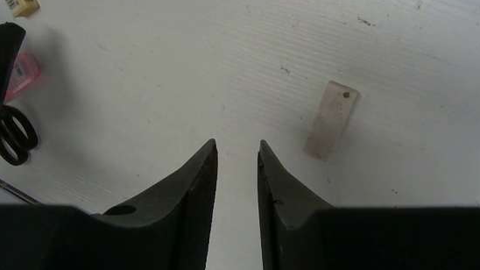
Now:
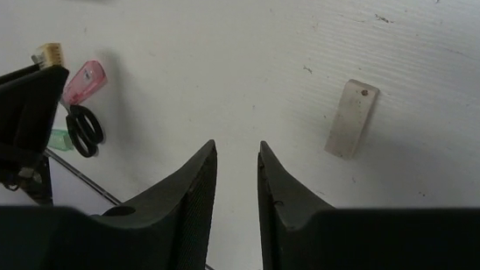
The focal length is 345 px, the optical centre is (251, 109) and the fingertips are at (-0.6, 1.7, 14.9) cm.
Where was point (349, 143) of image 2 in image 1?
[329, 144]
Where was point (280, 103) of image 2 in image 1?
[254, 104]
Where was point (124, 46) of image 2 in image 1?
[69, 38]
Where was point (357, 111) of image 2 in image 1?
[338, 113]
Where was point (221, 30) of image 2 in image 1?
[189, 25]
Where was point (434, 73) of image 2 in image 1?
[412, 76]
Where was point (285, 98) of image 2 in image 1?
[259, 99]
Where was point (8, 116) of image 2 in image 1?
out of view
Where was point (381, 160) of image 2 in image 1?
[357, 161]
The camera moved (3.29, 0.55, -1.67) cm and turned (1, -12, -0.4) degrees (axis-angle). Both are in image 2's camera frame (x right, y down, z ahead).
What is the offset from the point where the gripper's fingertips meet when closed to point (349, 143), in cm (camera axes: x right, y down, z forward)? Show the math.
In image 1: (329, 144)
Lens distortion: small
Without the rotation = (329, 144) rotated by (-1, 12, 0.4) degrees = (410, 154)
Disparity in x = 410 - 349 = 61 px
Pixels from centre = 410 - 251 = 159 px
Depth = (focal length * move right - pixels from centre * move ahead) / disparity = (345 * 3.29 - 159 * (-1.67)) / 61 = (1135.05 - (-265.53)) / 61 = 1400.58 / 61 = 23.0 cm
Right of the camera = (x - centre x) * depth / focal length = (349 - 251) * 23.0 / 345 = 6.5 cm
Down from the camera = (y - centre y) * depth / focal length = (143 - 109) * 23.0 / 345 = 2.3 cm
From the fingertips = (right, down, depth) - fingertips = (6.5, 2.3, 23.0) - (-0.6, 1.7, 14.9) = (7.1, 0.6, 8.1) cm
If I closed now, would that point be between the fingertips? no
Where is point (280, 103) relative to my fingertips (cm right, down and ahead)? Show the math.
In image 1: (254, 104)
Lens distortion: small
Without the rotation = (254, 104) rotated by (-1, 12, 0.4) degrees = (327, 110)
Disparity in x = 327 - 280 = 47 px
Pixels from centre = 327 - 251 = 76 px
Depth = (focal length * move right - pixels from centre * move ahead) / disparity = (345 * 3.29 - 76 * (-1.67)) / 47 = (1135.05 - (-126.92)) / 47 = 1261.97 / 47 = 26.9 cm
Right of the camera = (x - centre x) * depth / focal length = (280 - 251) * 26.9 / 345 = 2.3 cm
Down from the camera = (y - centre y) * depth / focal length = (103 - 109) * 26.9 / 345 = -0.5 cm
From the fingertips = (right, down, depth) - fingertips = (2.3, -0.5, 26.9) - (-0.6, 1.7, 14.9) = (2.9, -2.2, 12.0) cm
If I closed now, would that point be between the fingertips? no
